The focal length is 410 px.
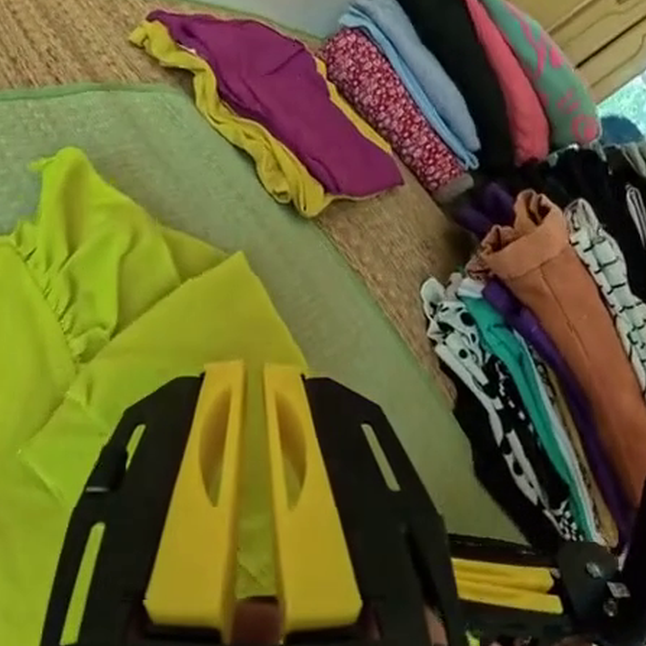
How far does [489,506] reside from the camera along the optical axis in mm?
453

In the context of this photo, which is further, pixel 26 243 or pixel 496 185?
pixel 496 185

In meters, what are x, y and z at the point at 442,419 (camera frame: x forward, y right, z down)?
(0.464, 0.143, 0.109)

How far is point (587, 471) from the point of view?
0.473 meters

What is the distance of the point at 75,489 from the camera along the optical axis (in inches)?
6.91

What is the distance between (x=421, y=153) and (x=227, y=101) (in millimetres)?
452

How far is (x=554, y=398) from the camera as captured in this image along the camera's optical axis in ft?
1.584

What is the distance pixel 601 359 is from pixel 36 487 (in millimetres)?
534

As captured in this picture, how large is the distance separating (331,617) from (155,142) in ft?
1.347

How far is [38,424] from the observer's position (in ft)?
0.586

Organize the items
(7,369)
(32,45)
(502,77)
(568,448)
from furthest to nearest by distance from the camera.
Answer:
(502,77)
(568,448)
(32,45)
(7,369)

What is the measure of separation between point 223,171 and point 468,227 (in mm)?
469

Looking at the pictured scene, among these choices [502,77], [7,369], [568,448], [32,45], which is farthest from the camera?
[502,77]

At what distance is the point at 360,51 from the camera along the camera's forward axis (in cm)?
73.6

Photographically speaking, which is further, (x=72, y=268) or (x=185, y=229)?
(x=185, y=229)

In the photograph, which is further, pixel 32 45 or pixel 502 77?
pixel 502 77

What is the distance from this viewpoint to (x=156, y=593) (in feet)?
0.180

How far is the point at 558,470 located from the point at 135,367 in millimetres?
540

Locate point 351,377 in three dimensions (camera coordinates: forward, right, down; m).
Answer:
(0.385, 0.028, 0.051)

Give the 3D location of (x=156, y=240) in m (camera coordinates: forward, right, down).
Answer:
(0.255, -0.108, -0.057)

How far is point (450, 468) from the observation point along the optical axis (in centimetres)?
43.0

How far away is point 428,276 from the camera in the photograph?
0.621m

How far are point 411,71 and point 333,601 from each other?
904mm
